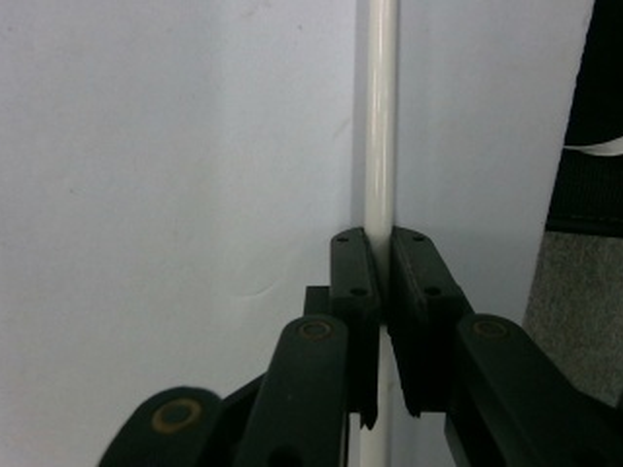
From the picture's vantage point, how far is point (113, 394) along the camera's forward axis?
0.123 meters

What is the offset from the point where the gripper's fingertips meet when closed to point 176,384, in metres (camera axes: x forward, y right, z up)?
(0.009, -0.056, -0.035)

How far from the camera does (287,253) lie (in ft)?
0.359

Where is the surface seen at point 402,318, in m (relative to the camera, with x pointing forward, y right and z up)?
(0.079, 0.017, -0.016)

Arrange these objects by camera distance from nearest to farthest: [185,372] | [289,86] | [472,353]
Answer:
[472,353], [289,86], [185,372]

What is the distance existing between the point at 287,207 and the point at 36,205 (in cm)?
6.3

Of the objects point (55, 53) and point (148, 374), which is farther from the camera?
point (148, 374)

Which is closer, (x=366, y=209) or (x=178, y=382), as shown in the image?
(x=366, y=209)

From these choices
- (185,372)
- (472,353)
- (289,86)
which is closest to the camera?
(472,353)

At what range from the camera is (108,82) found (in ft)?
0.331

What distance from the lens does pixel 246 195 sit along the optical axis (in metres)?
0.106

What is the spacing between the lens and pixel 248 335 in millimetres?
116

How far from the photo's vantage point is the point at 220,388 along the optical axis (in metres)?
0.121

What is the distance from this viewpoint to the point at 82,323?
11.8 cm

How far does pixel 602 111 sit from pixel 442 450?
17.4 centimetres

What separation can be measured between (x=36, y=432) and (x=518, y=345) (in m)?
0.136

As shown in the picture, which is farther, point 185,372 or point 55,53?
point 185,372

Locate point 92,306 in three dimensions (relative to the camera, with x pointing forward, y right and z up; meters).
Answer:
(0.116, -0.058, -0.019)

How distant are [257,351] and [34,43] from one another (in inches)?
3.58

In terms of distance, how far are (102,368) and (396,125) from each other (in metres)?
0.103

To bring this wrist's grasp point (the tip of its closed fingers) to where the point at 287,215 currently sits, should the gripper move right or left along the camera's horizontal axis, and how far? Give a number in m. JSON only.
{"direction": "left", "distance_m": 0.024}

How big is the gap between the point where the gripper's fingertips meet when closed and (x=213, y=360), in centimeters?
5.3

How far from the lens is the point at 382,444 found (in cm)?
10.4

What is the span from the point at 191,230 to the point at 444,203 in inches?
2.52

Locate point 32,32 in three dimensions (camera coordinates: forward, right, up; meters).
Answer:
(0.099, -0.062, 0.045)

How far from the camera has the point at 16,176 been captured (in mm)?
108

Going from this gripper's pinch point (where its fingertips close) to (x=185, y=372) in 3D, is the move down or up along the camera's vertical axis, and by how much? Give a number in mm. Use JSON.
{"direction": "down", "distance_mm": 31}
